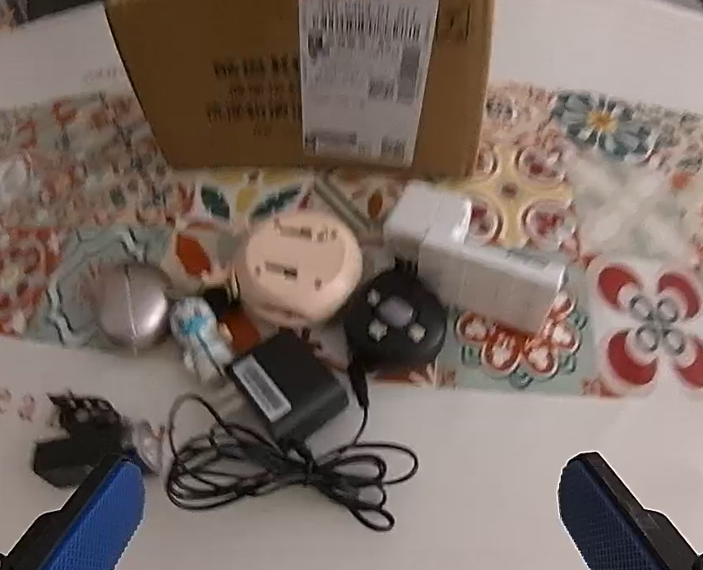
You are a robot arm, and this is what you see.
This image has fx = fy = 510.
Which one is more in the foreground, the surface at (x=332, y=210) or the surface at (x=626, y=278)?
the surface at (x=626, y=278)
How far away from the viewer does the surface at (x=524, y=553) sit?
0.208 metres
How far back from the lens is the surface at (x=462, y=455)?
0.239 metres
